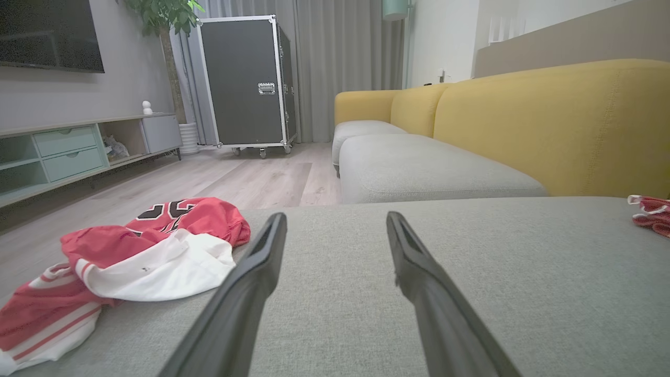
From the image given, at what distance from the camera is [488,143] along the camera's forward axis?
42.96 inches

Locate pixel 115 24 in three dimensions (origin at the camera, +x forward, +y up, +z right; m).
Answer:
(2.268, 1.646, -2.054)

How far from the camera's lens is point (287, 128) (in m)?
2.766

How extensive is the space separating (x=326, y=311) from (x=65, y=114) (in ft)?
8.800

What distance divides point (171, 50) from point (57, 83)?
4.331ft

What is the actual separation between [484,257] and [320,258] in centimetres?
20.4

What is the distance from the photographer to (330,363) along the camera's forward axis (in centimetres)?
20.4

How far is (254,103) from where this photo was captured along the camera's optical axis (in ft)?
8.285

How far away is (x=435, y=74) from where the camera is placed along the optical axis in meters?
2.417

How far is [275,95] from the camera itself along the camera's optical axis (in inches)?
98.75

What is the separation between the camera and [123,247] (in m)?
0.280

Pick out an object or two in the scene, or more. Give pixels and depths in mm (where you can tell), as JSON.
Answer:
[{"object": "black wheeled case", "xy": [246, 78], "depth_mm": 2439}, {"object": "folded red garment", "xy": [651, 212]}, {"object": "low cabinet", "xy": [68, 152], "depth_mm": 1552}]

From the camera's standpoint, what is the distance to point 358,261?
1.039ft

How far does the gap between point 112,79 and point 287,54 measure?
1744 millimetres

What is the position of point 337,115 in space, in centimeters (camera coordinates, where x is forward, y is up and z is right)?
(290.0, 95.1, 2.5)

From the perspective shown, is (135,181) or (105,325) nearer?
(105,325)

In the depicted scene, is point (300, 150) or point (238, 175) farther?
point (300, 150)

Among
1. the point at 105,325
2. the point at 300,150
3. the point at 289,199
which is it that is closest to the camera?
the point at 105,325
